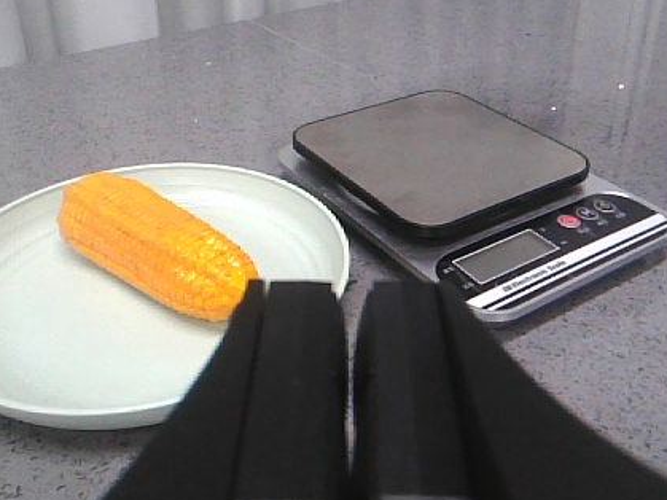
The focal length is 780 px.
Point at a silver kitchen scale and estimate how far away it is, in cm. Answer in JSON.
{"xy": [492, 210], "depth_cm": 42.2}
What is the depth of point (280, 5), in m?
0.835
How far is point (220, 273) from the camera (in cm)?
35.2
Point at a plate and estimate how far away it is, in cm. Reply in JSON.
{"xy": [40, 335], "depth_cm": 36.5}
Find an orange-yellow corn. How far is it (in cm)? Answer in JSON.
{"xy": [118, 222], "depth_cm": 38.4}
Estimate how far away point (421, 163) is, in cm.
46.9
